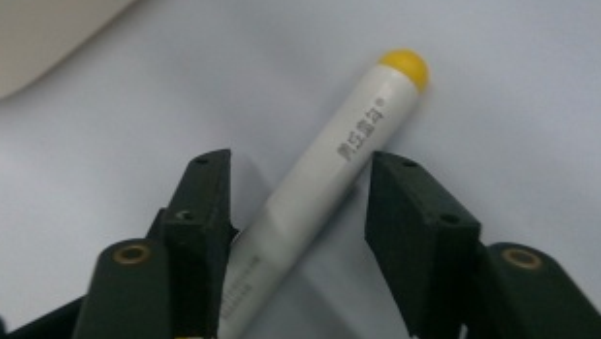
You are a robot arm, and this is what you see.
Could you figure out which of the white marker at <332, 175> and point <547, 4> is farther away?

point <547, 4>

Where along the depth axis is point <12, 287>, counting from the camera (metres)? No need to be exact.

roughly 0.10 metres

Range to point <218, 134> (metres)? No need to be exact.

roughly 0.12 metres

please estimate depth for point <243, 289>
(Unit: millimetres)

roughly 101 millimetres

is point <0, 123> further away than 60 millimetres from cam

yes

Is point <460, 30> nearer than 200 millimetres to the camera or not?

yes

